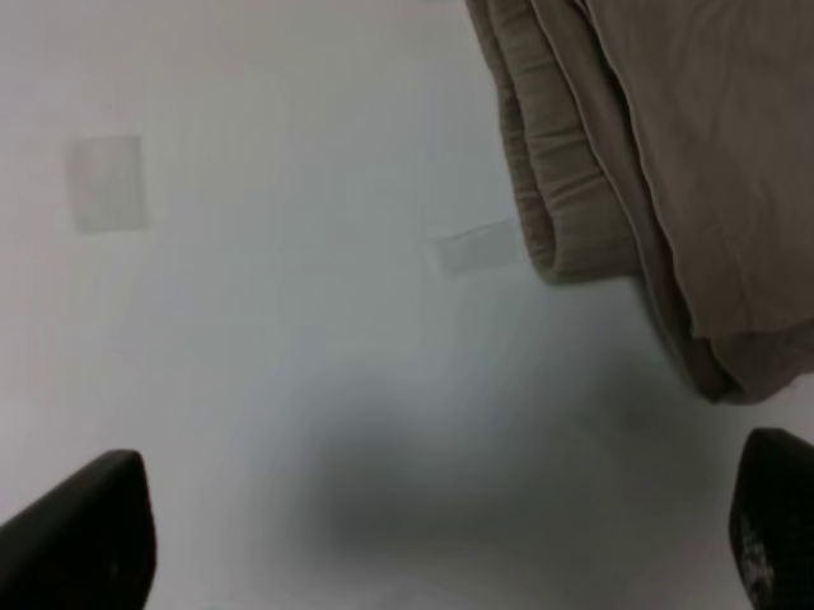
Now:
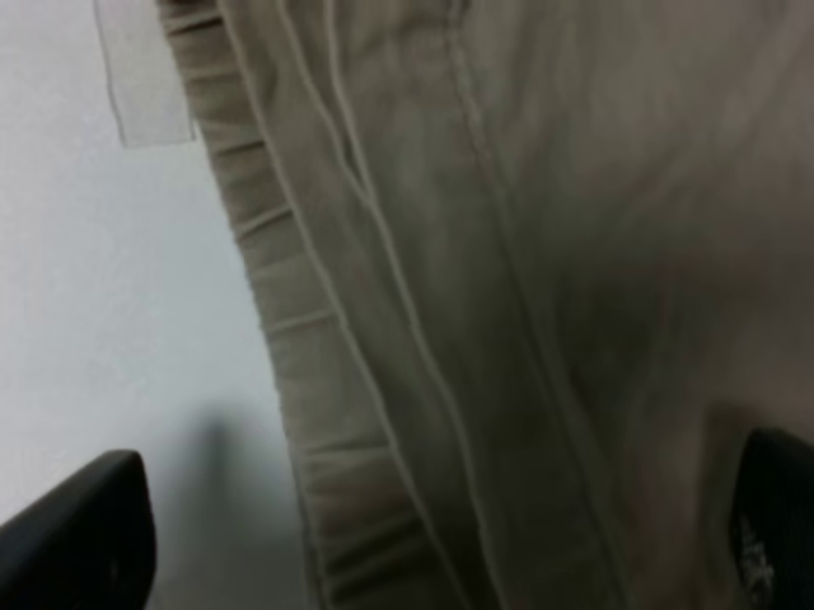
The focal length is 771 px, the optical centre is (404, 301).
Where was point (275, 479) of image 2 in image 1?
[496, 182]
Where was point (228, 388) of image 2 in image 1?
[469, 128]
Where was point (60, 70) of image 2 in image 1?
out of view
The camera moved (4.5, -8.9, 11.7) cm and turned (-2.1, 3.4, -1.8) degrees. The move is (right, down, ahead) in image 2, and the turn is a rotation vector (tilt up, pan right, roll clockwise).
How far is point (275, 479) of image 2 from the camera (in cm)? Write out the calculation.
In image 1: (496, 182)
Lens distortion: small
Corrected for the turn = (496, 182) rotated by (2.1, -3.4, 1.8) degrees = (454, 156)
Shift in y = 156 - 479 = -323 px
Pixels from centre = 156 - 301 = -145 px
Depth = (focal length * move down - pixels from centre * move ahead) / shift = (771 * (-8.9) - (-145) * 11.7) / (-323) = (-6861.9 - (-1696.5)) / (-323) = -5165.4 / (-323) = 16.0 cm
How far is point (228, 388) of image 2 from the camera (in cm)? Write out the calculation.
In image 1: (469, 128)
Lens distortion: small
Corrected for the turn = (469, 128) rotated by (2.1, -3.4, 1.8) degrees = (429, 100)
Shift in y = 100 - 388 = -288 px
Pixels from centre = 100 - 301 = -201 px
Depth = (focal length * move down - pixels from centre * move ahead) / shift = (771 * (-8.9) - (-201) * 11.7) / (-288) = (-6861.9 - (-2351.7)) / (-288) = -4510.2 / (-288) = 15.7 cm
